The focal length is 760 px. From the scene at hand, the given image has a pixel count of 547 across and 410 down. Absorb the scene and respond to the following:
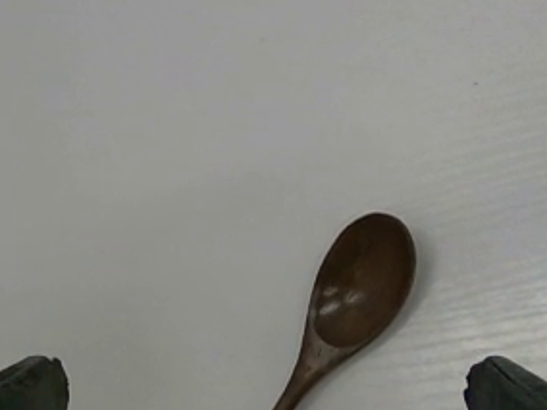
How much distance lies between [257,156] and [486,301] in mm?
107

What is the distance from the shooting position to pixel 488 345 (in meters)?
0.242

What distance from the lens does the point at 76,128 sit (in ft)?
1.138

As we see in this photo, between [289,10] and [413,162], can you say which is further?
[289,10]

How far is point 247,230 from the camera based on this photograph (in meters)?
0.294

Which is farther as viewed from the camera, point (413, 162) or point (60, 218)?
point (60, 218)

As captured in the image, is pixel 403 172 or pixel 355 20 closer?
pixel 403 172

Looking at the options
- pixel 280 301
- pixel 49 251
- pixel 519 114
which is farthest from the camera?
pixel 49 251

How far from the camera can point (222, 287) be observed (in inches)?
11.52

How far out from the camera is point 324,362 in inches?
10.02

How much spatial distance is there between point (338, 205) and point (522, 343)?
0.083 meters

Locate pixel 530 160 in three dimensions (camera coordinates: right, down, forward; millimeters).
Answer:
(86, -15, 251)

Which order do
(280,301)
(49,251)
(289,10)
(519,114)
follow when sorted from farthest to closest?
1. (49,251)
2. (289,10)
3. (280,301)
4. (519,114)

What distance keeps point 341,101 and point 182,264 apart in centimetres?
9.0

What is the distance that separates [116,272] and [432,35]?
0.157 meters

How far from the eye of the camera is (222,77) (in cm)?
31.7

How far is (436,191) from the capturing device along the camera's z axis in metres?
0.264

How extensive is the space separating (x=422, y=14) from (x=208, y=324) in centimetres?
14.1

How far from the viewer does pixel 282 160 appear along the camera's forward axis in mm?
295

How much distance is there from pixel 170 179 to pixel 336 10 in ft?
0.311

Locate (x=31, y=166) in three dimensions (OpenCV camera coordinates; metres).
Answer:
(-0.112, -0.017, 0.354)

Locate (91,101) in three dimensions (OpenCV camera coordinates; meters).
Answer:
(-0.082, -0.046, 0.347)

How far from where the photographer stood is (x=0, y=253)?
0.350 metres
